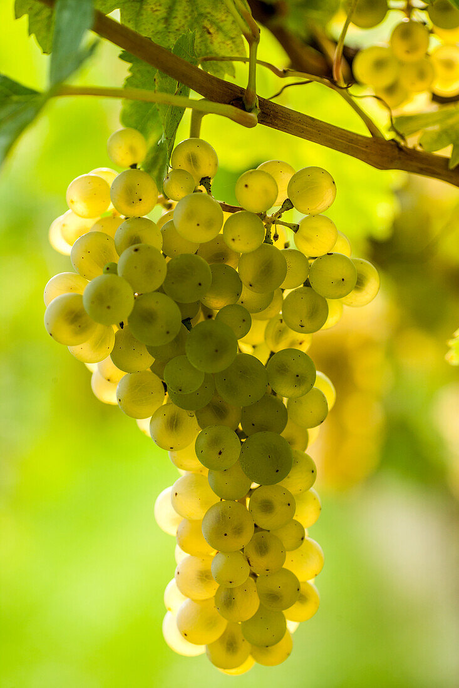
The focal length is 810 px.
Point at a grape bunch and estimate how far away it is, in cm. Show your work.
Position in the image: (213, 372)
Edges: (180, 145), (263, 661)
Apparent size = √((263 − 180)² + (661 − 145)²) = 523 px
Real size ≈ 16.0 cm
Distance = focal length × real size ÷ apparent size = 810 × 16.0 ÷ 523 = 24.8 cm
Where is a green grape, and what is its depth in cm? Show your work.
Position in the image: (265, 458)
Edges: (252, 435), (280, 480)
Apparent size = √((280 − 252)² + (480 − 435)²) = 53 px
Real size ≈ 1.5 cm
Distance = focal length × real size ÷ apparent size = 810 × 1.5 ÷ 53 = 22.9 cm
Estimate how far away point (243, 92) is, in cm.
23.9
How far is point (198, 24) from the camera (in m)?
0.274
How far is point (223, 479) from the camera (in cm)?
24.5
